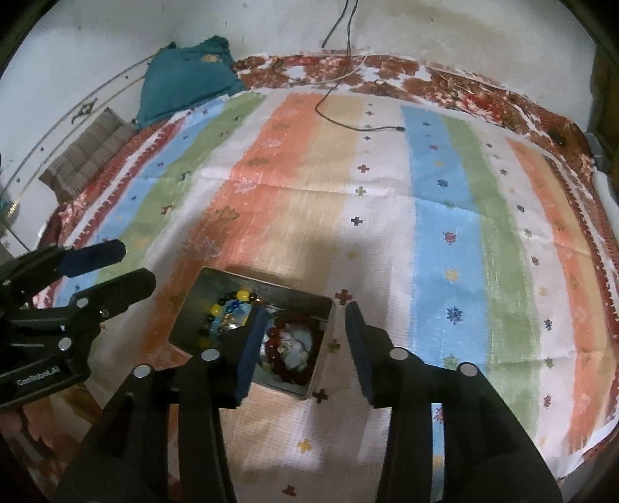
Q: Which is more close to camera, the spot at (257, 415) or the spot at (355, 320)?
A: the spot at (355, 320)
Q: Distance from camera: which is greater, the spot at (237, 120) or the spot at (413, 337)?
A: the spot at (237, 120)
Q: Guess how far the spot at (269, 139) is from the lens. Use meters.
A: roughly 0.454 m
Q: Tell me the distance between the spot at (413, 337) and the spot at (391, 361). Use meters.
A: roughly 0.191 m
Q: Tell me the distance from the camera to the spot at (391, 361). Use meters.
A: roughly 0.072 m
